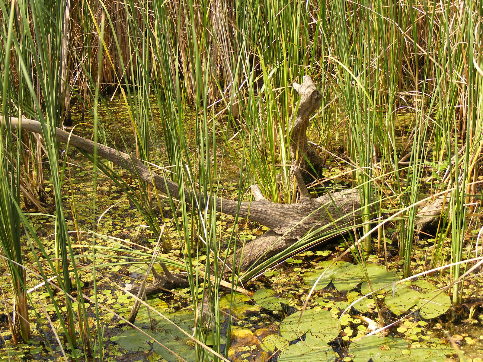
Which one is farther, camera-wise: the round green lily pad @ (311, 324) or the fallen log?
the fallen log

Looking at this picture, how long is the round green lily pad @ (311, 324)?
approx. 0.2m

